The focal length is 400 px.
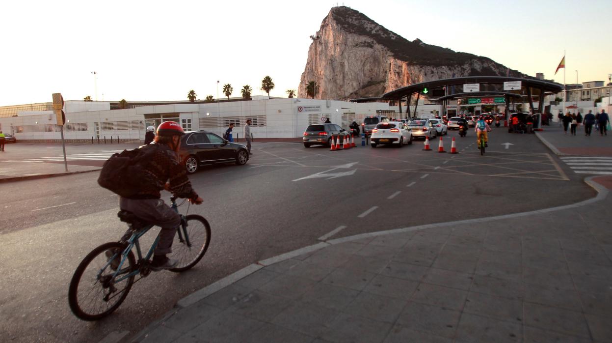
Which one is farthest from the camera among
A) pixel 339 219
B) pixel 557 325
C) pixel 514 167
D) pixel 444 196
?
pixel 514 167

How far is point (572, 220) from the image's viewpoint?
631cm

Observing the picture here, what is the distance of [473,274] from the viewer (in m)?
4.11

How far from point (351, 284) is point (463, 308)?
3.46 feet

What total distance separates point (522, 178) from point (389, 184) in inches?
166

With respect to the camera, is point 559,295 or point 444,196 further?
point 444,196

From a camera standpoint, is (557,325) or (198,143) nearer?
(557,325)

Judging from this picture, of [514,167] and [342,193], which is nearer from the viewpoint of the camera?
[342,193]

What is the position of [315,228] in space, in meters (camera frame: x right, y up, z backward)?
(0.15, -0.93, -6.48)

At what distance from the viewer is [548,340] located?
289 centimetres

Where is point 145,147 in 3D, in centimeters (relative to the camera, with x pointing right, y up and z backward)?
(-154, 23, -381)

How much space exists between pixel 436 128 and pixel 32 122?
56.9 metres

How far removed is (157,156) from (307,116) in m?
40.3

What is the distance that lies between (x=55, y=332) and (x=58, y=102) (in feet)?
49.5

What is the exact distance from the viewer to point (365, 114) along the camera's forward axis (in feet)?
197

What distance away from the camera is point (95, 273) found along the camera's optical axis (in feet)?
11.7

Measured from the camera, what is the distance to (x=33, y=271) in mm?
4781

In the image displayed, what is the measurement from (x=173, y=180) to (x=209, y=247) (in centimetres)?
193

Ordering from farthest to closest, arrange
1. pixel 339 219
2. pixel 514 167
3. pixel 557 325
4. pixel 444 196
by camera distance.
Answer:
1. pixel 514 167
2. pixel 444 196
3. pixel 339 219
4. pixel 557 325

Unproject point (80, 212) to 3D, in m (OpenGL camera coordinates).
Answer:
(-4.63, -0.84, -8.12)

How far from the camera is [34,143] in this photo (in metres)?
48.2

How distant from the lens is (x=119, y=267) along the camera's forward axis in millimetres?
3777

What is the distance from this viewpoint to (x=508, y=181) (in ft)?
36.8
